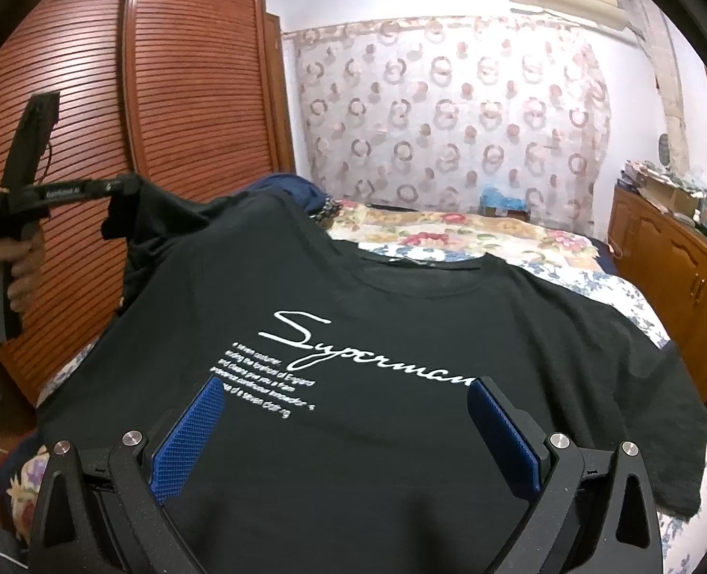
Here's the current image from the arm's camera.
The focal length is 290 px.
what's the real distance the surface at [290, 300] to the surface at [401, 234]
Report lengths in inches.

In the real scene, the surface at [290, 300] and the surface at [401, 234] are separated by 38.5 inches, point to point.

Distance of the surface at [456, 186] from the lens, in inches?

The distance between the lens and the surface at [456, 186] is 75.1 inches.

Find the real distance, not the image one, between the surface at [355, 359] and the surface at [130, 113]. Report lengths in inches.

The estimated distance from the surface at [130, 113] to the surface at [355, 359] is 38.4 inches.

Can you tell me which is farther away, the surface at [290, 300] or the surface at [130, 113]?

Depth comparison of the surface at [290, 300] and the surface at [130, 113]: the farther is the surface at [130, 113].

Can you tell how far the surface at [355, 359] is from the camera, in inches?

The depth of the surface at [355, 359] is 9.1 inches.

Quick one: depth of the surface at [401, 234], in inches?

The distance from the camera to the surface at [401, 234] is 47.9 inches.

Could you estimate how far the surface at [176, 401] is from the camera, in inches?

The scene depth at the surface at [176, 401] is 7.6 inches.

